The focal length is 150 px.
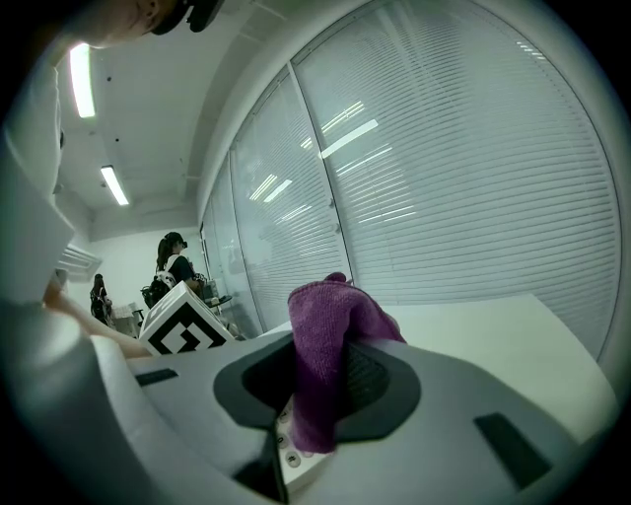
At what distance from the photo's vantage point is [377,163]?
0.465 metres

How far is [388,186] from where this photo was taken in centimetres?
45.7

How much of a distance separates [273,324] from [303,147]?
52.11 inches

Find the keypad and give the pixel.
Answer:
(290, 460)

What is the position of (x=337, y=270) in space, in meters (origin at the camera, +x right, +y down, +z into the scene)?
(0.094, 0.078, 0.652)

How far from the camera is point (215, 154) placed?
1.733m

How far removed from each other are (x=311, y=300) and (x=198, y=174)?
13.964 feet

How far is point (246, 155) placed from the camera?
3.609ft

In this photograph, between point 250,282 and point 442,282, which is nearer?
point 442,282

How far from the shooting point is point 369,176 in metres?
0.495

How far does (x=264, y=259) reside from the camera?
109.0 centimetres

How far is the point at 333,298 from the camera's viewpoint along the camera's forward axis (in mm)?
88

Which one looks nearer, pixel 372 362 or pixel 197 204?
pixel 372 362

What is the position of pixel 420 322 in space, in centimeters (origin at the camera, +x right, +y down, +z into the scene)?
(28.8, 19.1, 34.1)

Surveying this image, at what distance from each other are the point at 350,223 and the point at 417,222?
25.1 cm

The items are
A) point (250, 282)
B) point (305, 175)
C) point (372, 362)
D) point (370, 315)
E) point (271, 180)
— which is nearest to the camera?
point (372, 362)

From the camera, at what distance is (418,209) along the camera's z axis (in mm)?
407

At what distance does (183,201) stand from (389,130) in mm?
4926
